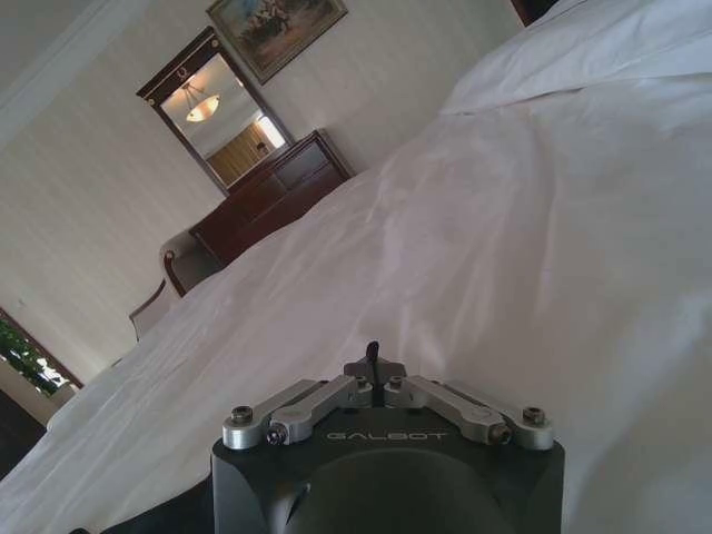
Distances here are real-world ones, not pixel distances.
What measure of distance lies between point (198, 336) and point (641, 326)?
73.1 centimetres

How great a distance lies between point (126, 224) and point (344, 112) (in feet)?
6.628

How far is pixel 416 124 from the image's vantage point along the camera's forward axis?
325.4 cm

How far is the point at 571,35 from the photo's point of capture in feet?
1.891

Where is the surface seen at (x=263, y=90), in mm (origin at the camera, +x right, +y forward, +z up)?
(-657, 3231, 1345)

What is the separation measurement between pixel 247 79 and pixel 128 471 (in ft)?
10.649

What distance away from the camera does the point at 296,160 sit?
9.696 feet

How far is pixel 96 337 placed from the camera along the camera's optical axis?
397.9 cm

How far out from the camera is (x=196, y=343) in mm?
749

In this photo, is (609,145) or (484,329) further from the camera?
(609,145)

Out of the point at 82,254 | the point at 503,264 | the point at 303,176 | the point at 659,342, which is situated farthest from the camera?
the point at 82,254

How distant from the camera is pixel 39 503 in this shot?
544 mm

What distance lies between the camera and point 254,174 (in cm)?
313.2

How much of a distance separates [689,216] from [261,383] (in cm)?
35.0

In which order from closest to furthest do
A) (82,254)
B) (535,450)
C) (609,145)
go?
(535,450) → (609,145) → (82,254)

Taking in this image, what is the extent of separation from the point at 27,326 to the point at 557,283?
4882 millimetres

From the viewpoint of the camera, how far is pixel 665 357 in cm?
14.7

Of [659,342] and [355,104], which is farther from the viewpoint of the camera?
[355,104]

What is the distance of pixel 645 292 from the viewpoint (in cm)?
17.3

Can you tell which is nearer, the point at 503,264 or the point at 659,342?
the point at 659,342

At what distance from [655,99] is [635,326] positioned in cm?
33.5

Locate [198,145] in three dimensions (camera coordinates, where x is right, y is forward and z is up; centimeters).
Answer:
(-117.9, 334.9, 97.3)

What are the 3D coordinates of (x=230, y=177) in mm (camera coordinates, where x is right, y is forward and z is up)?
(-948, 3421, 737)
